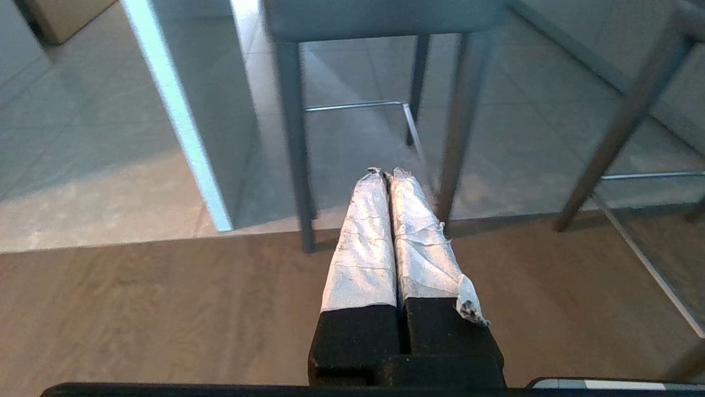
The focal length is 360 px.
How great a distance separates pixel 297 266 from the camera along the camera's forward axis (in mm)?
903

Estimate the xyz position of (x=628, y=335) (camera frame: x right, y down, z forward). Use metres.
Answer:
(0.603, 0.288, 0.777)

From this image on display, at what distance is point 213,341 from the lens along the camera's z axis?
773 millimetres

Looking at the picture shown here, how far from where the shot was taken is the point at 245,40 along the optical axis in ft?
6.424

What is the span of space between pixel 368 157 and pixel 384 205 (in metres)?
1.115

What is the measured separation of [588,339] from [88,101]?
196.5cm

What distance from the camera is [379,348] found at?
70 mm

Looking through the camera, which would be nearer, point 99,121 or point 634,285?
point 634,285

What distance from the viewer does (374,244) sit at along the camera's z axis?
0.094m

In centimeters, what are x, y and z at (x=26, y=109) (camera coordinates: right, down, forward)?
(-137.3, -39.8, 147.6)

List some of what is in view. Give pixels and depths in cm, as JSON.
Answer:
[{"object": "side panel", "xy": [182, 121], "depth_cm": 73.1}]

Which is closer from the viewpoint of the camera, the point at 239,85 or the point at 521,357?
the point at 521,357

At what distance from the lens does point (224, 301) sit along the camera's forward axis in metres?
0.837

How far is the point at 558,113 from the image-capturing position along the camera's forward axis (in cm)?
140.1

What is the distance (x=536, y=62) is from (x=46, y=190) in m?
2.071

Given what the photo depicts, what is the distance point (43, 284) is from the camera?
0.874m

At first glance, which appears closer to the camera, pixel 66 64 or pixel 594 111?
pixel 594 111

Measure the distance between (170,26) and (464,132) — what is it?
23.60 inches
